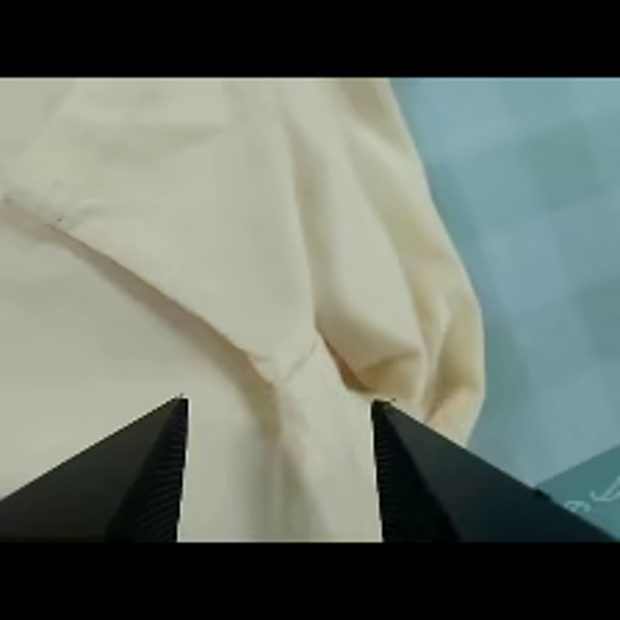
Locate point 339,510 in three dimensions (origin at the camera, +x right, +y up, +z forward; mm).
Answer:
(22, -82, 286)

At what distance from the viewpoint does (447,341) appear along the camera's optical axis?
30.8 cm

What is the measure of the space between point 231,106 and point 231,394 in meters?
0.124

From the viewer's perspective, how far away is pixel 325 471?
0.286 metres

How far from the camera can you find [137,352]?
26.6 cm

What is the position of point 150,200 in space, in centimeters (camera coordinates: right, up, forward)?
(-5.7, 5.0, 27.6)

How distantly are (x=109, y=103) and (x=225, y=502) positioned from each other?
6.69 inches

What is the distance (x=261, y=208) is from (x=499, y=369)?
0.135 m

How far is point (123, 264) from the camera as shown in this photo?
268mm

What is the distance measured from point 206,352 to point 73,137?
0.102m

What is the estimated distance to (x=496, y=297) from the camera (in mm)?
318

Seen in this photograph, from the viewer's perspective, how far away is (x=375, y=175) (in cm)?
30.4

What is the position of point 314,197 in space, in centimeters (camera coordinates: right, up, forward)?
(1.1, 5.4, 29.4)

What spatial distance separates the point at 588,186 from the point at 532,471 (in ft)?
0.482

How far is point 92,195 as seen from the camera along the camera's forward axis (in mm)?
268

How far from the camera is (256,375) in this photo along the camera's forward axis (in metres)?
0.280

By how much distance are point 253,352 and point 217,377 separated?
0.018 m

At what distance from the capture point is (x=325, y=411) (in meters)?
0.288
